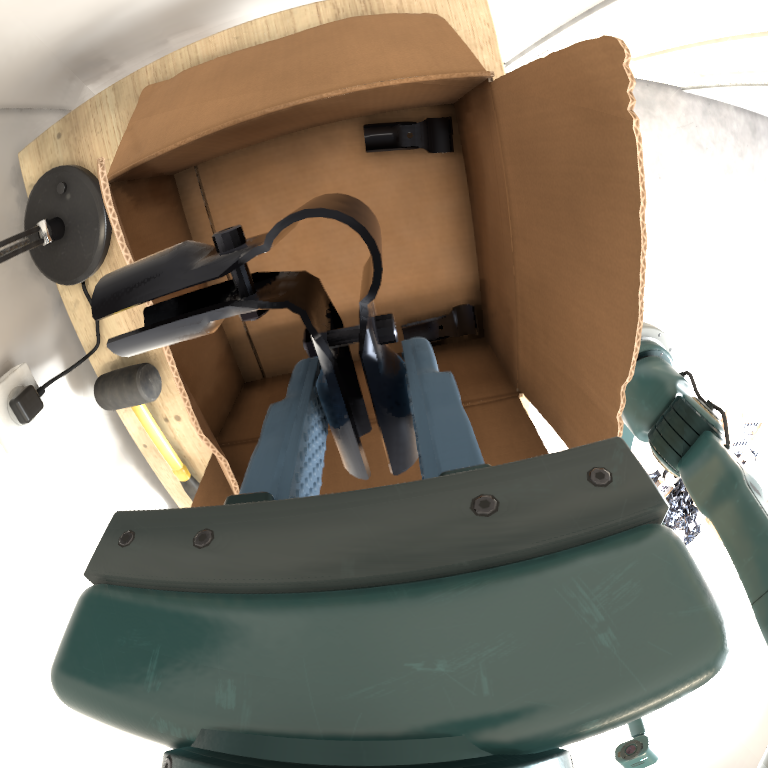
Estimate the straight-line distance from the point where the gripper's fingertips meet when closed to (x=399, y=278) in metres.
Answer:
0.303

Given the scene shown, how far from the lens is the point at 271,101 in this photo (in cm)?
22.4

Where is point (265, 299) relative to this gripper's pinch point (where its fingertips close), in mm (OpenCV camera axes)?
(-26, -18, -49)

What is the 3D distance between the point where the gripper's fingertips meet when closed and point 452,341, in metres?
0.340

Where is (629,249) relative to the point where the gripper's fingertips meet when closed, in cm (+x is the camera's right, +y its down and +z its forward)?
(12.9, -6.1, 0.3)

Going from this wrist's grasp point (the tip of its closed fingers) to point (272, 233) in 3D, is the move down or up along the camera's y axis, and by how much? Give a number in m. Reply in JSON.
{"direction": "up", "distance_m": 0.032}

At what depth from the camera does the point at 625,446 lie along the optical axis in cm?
6.0

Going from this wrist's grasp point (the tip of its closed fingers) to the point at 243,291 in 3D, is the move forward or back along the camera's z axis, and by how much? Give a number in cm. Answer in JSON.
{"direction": "back", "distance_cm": 3.9}

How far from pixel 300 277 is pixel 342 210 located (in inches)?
1.51

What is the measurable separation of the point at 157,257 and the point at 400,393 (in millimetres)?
92

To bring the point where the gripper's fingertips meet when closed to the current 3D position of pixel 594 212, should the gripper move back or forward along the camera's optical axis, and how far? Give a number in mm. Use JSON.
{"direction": "forward", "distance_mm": 20}

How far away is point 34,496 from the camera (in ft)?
1.132

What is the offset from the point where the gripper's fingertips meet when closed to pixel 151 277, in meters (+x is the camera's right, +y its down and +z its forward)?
(-0.063, -0.027, -0.053)

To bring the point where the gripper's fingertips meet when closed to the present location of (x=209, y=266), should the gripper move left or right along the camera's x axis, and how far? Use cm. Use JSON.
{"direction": "left", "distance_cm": 4.2}

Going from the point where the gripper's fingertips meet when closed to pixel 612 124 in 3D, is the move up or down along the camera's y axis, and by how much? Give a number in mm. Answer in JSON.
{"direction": "up", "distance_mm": 116}

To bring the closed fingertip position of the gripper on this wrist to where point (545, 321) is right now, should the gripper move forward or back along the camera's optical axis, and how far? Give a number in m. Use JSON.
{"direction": "forward", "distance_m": 0.117}

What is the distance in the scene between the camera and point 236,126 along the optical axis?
0.235m

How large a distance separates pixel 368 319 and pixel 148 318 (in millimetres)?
93

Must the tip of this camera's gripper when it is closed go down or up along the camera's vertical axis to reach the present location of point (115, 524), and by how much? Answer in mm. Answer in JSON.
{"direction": "down", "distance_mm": 37}

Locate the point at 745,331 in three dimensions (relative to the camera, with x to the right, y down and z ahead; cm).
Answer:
(204.0, -29.6, 146.8)
